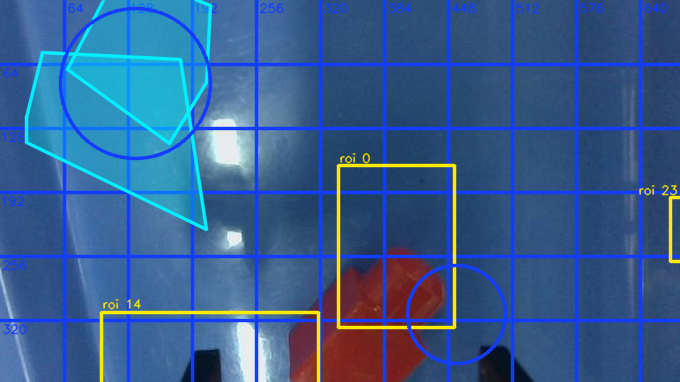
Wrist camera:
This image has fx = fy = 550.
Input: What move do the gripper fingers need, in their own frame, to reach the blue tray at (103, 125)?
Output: 3.4 inches left, 2.8 inches up, 1.7 inches forward
